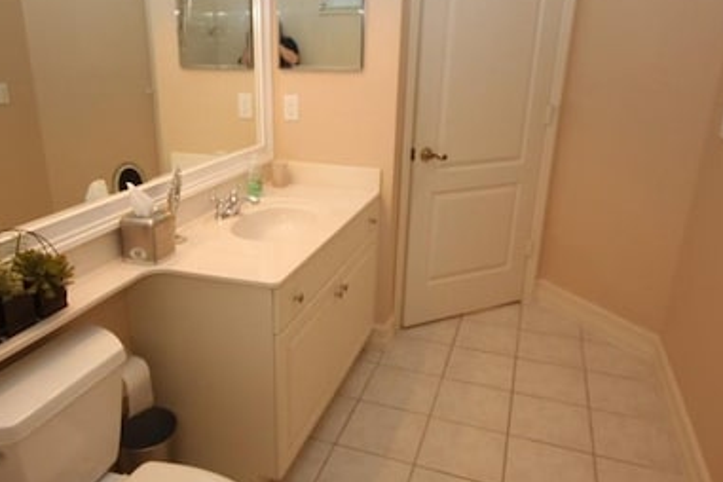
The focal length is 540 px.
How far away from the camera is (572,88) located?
8.94 ft

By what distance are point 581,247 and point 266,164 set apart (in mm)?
1684

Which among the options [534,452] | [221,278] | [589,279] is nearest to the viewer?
[221,278]

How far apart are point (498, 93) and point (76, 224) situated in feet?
6.33

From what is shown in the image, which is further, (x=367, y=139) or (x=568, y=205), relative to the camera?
(x=568, y=205)

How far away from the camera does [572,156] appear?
9.21 feet

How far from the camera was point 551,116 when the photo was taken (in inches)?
107

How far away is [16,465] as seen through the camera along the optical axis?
100cm

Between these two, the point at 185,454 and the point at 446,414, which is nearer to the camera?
the point at 185,454

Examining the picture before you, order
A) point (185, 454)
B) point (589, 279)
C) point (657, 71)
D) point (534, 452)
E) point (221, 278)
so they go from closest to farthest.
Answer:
point (221, 278)
point (185, 454)
point (534, 452)
point (657, 71)
point (589, 279)

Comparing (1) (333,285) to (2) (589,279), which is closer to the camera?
(1) (333,285)

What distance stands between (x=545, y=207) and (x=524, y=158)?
1.11 feet

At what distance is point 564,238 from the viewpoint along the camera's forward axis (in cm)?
297

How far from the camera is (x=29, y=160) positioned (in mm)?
1257

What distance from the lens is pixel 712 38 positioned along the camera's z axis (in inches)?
86.6

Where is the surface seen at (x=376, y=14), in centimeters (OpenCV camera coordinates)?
(5, -90, 212)

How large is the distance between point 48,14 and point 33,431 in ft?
3.30

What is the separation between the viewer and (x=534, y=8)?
247cm

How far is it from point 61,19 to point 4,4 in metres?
0.16

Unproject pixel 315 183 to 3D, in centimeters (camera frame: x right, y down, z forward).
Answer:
(-21, -26, 240)

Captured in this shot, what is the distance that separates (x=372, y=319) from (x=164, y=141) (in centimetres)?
129

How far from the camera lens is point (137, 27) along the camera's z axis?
1588 millimetres

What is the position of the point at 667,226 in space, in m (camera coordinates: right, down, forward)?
(1.31, -0.07, 2.49)
